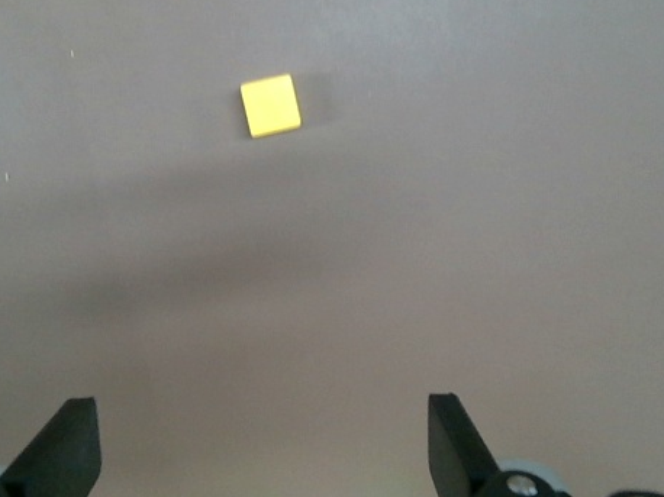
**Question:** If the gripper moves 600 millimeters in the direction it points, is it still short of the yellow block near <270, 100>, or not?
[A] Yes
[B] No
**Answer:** [B]

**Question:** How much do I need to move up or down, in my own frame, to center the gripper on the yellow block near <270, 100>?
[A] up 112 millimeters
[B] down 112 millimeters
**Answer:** [A]

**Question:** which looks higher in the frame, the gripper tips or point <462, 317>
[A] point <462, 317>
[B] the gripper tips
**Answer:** [A]

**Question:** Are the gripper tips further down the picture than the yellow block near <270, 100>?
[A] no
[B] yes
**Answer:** [B]

